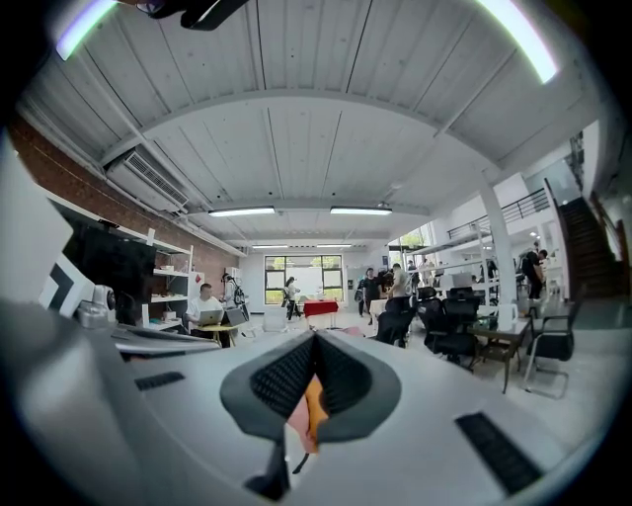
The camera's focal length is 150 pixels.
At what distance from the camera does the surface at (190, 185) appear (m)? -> About 1.798 meters
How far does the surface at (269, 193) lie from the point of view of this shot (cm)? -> About 248.6 centimeters
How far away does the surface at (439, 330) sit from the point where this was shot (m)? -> About 1.490 meters
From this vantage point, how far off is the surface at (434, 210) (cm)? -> About 292.4 centimeters
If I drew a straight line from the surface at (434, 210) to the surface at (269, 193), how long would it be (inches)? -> About 143.5 inches
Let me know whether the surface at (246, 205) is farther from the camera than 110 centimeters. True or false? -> True
